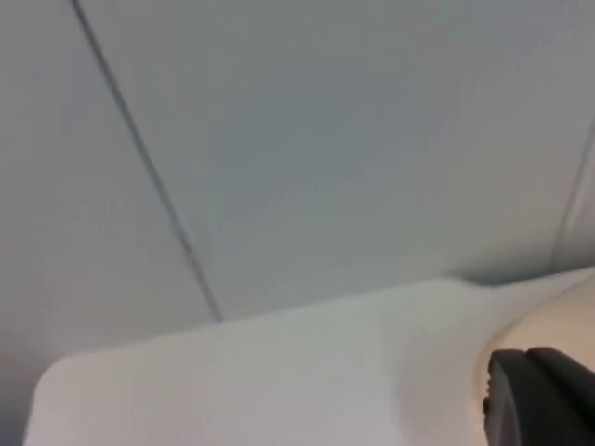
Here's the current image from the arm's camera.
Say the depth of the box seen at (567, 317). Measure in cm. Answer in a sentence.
The depth of the box seen at (567, 317) is 37.0 cm.
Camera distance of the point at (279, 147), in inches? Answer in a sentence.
From where the picture was taken, the point at (279, 147) is about 19.3 in away.
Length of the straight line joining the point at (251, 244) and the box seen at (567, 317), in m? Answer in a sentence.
A string stretched from the point at (251, 244) to the box seen at (567, 317) would measure 0.308 m.
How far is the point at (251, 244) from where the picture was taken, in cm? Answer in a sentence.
The point at (251, 244) sits 57.9 cm from the camera.
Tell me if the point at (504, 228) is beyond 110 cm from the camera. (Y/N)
N
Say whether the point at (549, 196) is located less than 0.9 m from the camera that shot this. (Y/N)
Y
